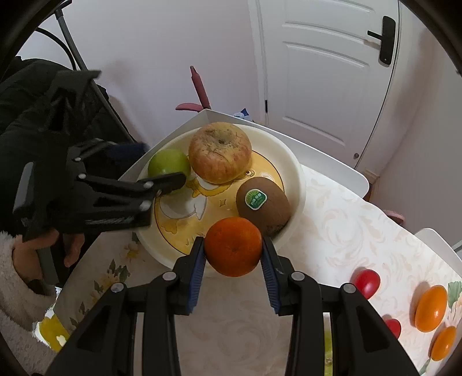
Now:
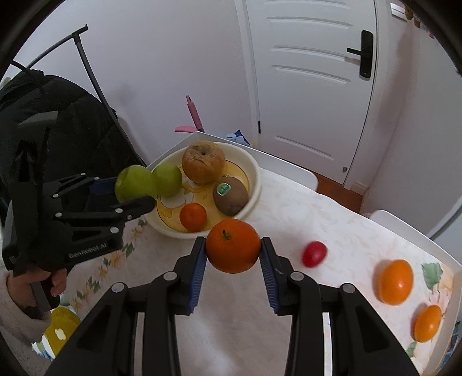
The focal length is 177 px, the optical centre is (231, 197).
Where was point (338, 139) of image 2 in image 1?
[352, 125]
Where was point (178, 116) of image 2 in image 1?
[179, 93]
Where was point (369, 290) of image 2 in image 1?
[406, 317]
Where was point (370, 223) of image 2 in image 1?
[413, 240]
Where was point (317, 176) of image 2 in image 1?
hidden
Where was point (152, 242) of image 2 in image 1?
[153, 266]
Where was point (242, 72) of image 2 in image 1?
[250, 47]
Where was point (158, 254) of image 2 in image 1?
hidden
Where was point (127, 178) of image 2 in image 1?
moved
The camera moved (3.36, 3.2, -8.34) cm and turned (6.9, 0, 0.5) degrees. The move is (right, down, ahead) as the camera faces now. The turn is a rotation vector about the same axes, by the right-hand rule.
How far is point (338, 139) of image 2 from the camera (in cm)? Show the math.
Match in image 1: (352, 125)
Lens distortion: too large to triangulate
Depth by eye ≈ 95.0 cm
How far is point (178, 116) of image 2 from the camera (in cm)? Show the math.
Match in image 1: (179, 93)
Lens distortion: too large to triangulate
Depth by eye ≈ 80.1 cm
